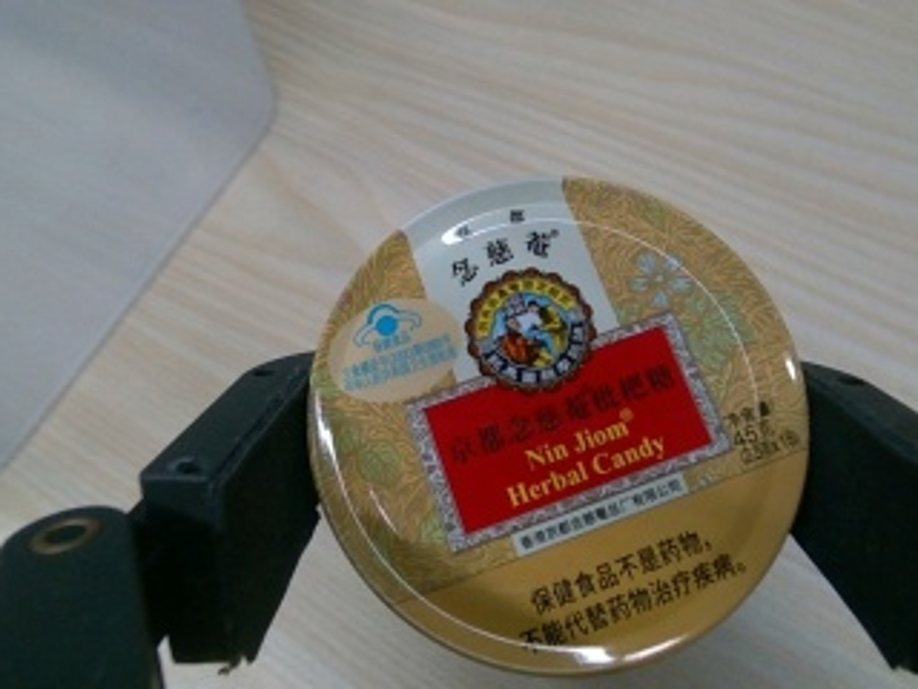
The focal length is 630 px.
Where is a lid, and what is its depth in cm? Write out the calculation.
Location: (557, 388)
Edges: (311, 426), (804, 426)
Size in pixels = 804 - 311 = 493 px
Actual size ~ 6.5 cm
Distance = focal length * actual size / size in pixels = 630 * 6.5 / 493 = 8.3 cm
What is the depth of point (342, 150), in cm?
20.9
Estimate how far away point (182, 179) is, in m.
0.205
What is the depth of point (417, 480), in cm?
8.0
